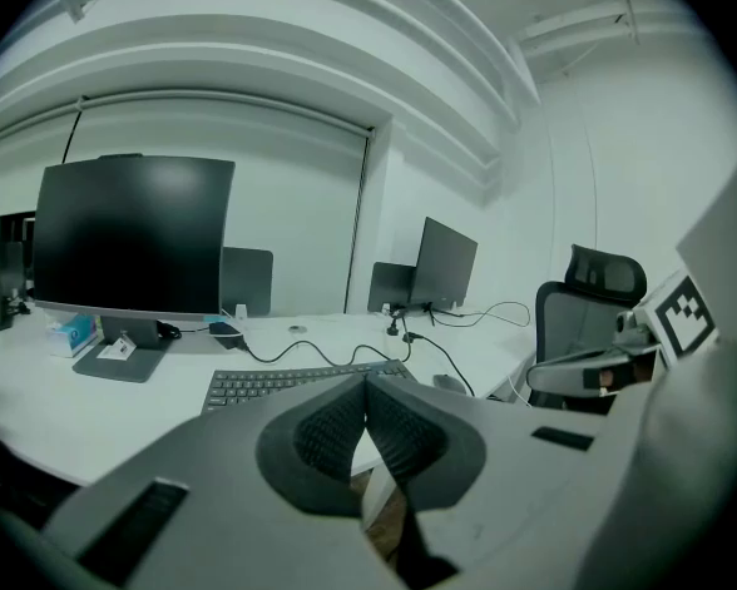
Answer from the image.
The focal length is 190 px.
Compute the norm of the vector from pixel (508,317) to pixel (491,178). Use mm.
1095 mm.
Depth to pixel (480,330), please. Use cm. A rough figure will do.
86 cm.
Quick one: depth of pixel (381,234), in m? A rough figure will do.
0.86 m.
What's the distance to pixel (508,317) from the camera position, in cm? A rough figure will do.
123 cm.
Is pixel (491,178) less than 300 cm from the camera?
Yes.
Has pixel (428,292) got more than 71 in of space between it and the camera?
No.
